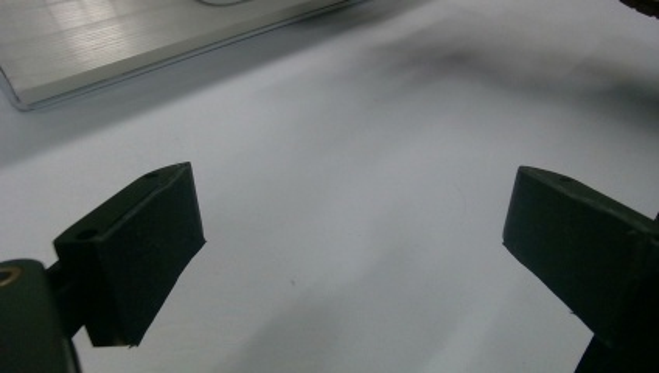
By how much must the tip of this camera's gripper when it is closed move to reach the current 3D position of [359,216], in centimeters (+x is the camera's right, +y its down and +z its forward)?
(0.6, 1.4, 6.5)

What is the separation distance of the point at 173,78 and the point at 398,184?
182mm

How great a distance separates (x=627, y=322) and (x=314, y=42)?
28.6 cm

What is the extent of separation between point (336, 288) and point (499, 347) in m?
0.071

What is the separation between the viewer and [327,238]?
6.56 inches

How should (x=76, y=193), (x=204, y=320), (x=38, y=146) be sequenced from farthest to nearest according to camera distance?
(x=38, y=146), (x=76, y=193), (x=204, y=320)

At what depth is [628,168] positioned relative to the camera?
21.4 centimetres

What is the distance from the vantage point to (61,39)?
24.5 cm

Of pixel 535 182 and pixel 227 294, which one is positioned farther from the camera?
pixel 227 294

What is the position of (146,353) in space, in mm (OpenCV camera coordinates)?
(-70, 64, 128)

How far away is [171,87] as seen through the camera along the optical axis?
24.0cm

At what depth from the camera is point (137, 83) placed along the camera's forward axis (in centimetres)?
24.1

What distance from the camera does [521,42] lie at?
32.0 cm

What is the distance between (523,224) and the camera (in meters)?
0.090

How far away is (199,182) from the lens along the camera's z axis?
185 millimetres

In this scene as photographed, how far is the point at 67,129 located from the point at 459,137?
0.812ft

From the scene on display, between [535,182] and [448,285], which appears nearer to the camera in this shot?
[535,182]

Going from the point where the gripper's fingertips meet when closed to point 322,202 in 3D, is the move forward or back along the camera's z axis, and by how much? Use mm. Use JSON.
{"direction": "forward", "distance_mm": 69}

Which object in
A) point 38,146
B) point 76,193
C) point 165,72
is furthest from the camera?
point 165,72

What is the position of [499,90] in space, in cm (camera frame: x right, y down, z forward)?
(13.3, -7.5, 26.3)

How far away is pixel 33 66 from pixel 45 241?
5.45 inches

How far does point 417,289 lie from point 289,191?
0.268 ft

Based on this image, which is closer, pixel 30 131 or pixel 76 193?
pixel 76 193

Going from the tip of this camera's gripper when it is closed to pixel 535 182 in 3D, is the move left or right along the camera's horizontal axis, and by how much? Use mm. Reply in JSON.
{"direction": "right", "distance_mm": 43}

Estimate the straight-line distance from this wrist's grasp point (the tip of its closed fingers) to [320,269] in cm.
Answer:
5.9

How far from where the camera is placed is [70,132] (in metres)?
0.204

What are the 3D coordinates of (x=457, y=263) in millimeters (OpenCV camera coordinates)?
(62, 37, 162)
